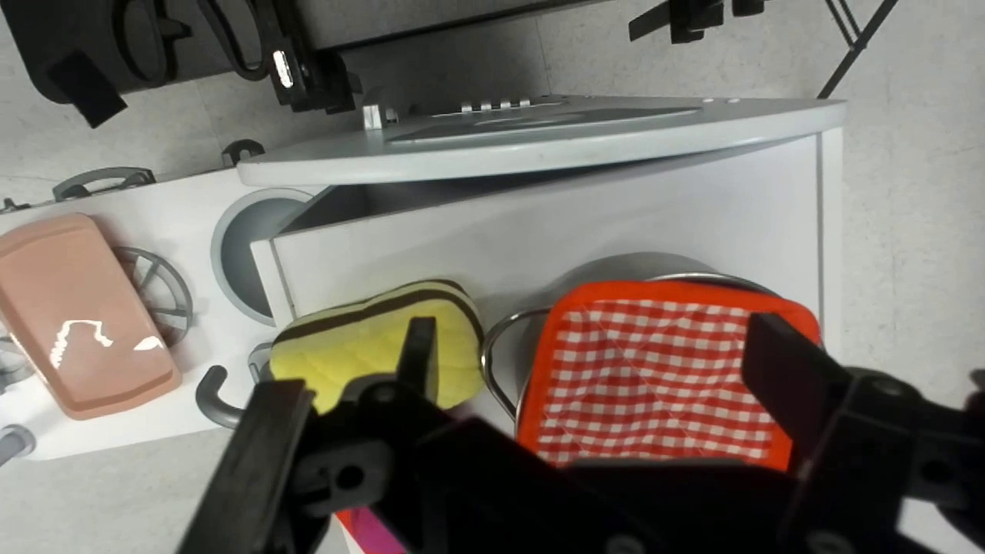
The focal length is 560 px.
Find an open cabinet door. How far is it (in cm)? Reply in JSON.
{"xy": [555, 153], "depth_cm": 18.8}
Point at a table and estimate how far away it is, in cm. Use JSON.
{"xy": [539, 238], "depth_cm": 24.9}
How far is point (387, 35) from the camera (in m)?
0.349
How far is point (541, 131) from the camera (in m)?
0.221
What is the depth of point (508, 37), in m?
1.018
